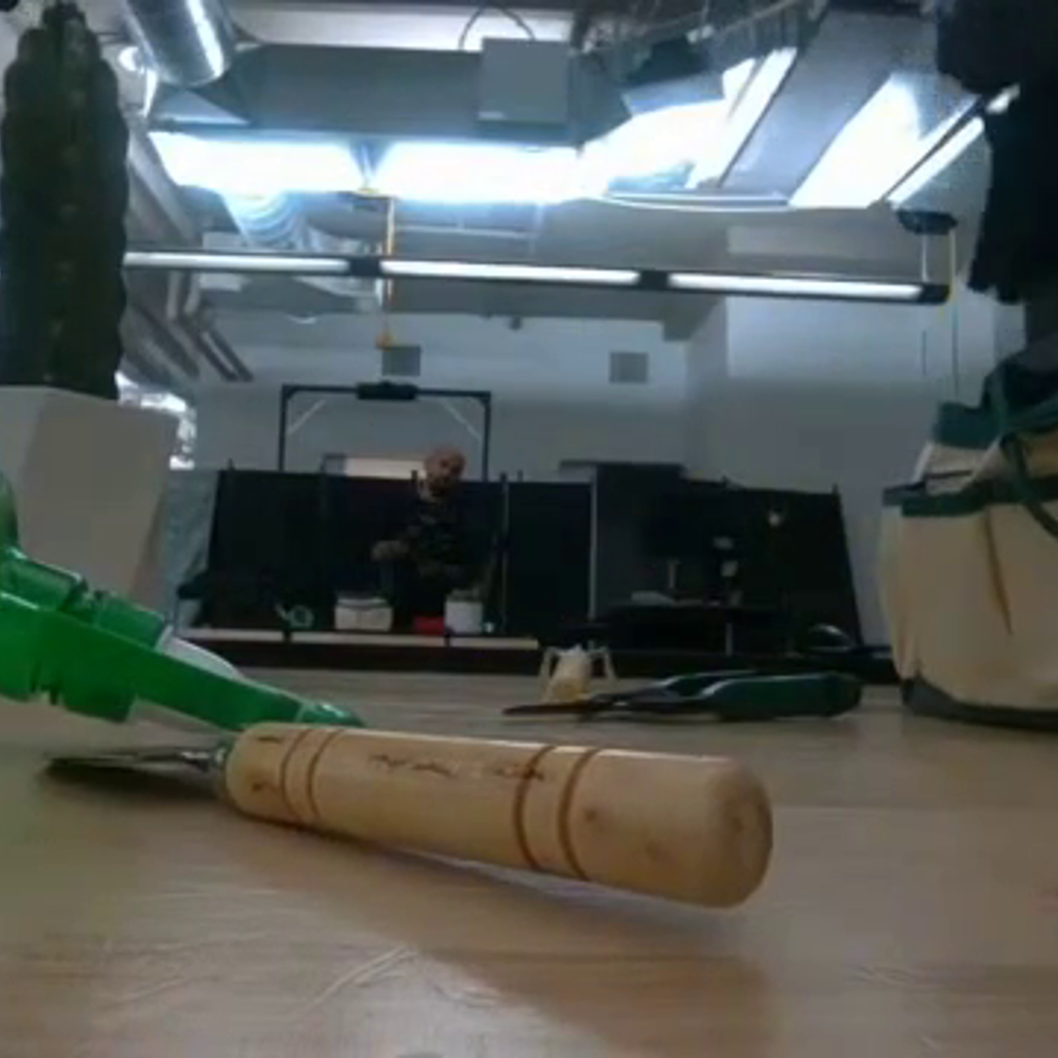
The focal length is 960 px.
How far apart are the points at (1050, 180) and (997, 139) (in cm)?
3.1
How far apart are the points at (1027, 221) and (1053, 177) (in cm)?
2.0
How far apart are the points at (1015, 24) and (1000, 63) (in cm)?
1.4
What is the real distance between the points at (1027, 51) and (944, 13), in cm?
9.5
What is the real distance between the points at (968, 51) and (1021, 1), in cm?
2.2
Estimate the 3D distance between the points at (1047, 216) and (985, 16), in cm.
8.9
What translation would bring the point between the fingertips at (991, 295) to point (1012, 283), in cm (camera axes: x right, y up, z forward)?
1.3, 0.7, 0.6
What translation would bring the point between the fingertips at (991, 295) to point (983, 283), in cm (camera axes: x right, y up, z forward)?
-1.2, 0.2, -1.5
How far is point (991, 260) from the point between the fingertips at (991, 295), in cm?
2.6
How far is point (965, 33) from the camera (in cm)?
37.4
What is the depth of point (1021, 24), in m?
0.36
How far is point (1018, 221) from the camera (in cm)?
41.9
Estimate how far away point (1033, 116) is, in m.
0.40
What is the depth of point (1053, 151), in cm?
40.8
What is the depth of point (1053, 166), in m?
0.41
